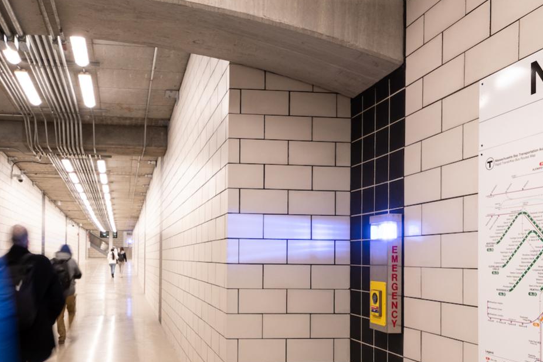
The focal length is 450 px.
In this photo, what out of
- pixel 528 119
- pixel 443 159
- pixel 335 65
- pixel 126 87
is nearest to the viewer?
pixel 528 119

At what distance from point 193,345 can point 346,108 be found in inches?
101

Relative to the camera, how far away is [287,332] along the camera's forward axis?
3.11 m

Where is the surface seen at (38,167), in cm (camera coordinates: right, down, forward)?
(-501, -32, 894)

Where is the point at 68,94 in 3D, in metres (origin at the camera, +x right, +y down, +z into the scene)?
(-2.48, -1.04, 5.24)

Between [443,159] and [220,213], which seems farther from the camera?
[220,213]

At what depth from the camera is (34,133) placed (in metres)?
6.29

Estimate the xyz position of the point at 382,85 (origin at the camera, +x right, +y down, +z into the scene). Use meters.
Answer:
(0.64, -0.56, 3.19)

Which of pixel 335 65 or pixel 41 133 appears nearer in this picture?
pixel 335 65

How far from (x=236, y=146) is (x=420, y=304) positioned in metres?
1.54

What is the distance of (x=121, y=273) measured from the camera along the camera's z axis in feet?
90.4

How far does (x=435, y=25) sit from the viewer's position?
2773 millimetres

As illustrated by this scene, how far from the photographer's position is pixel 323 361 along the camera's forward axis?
3.16m

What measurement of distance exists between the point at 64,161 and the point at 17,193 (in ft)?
5.80

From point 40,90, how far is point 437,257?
4.64 metres

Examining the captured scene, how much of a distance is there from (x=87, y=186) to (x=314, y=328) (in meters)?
9.25

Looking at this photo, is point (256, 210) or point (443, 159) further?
point (256, 210)

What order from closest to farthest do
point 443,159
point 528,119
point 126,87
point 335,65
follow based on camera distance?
point 528,119, point 443,159, point 335,65, point 126,87

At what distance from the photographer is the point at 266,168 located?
3.25 meters

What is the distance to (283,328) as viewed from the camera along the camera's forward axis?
311cm

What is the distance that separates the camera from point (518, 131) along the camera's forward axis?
2178 mm

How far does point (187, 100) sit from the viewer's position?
504 centimetres

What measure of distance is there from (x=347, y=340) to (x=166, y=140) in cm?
478
